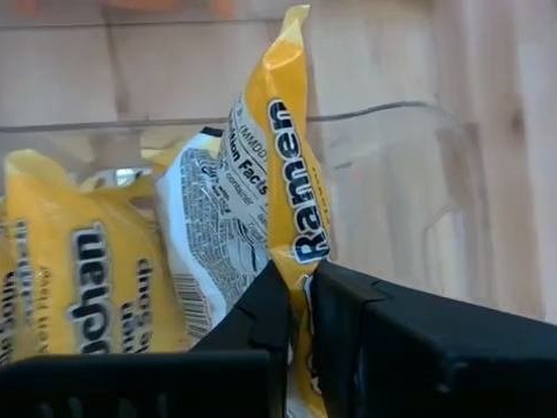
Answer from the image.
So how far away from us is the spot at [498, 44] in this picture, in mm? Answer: Estimated at 302 mm.
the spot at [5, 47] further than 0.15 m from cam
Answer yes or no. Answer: Yes.
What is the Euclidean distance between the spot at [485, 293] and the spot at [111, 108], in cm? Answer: roughly 30.5 cm
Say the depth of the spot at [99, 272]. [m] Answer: The spot at [99, 272] sits about 0.134 m away.
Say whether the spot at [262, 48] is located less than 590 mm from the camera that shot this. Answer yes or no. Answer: Yes.
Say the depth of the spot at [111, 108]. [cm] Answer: About 23.5 cm from the camera.
